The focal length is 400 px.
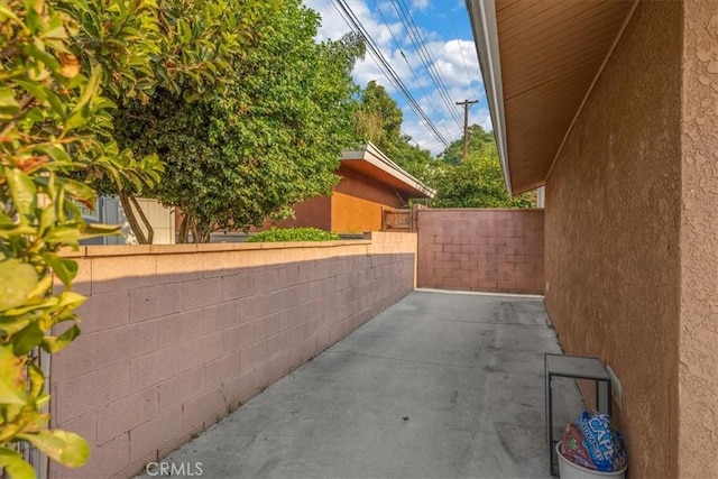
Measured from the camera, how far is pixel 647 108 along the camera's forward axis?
2018mm

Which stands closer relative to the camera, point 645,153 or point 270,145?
point 645,153

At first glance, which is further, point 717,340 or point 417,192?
point 417,192

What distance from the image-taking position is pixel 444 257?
11.2 m

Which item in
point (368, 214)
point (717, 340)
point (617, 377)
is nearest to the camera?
point (717, 340)

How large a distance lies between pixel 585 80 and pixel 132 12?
3.46m

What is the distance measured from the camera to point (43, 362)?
196cm

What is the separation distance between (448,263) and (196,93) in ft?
29.8

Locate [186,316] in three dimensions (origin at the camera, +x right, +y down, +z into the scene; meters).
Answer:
(-1.25, 0.56, 2.93)

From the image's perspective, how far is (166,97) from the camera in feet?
12.2

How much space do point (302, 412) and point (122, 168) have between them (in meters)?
2.42

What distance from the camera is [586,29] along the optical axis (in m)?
2.54

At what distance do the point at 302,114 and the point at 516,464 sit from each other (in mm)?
3954

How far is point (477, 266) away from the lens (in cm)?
1084

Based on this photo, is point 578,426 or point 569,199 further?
point 569,199

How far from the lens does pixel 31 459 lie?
1881 millimetres

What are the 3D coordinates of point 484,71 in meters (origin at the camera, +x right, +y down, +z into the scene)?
(0.79, -1.07, 2.57)

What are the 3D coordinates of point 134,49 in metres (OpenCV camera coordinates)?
(-0.99, -0.83, 1.78)

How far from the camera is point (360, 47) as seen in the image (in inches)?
663

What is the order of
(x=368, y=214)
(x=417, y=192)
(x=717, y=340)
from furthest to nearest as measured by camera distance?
(x=417, y=192), (x=368, y=214), (x=717, y=340)

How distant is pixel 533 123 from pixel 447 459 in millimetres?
3717

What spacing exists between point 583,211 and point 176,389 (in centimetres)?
386

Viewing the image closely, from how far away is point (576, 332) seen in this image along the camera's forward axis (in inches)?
168
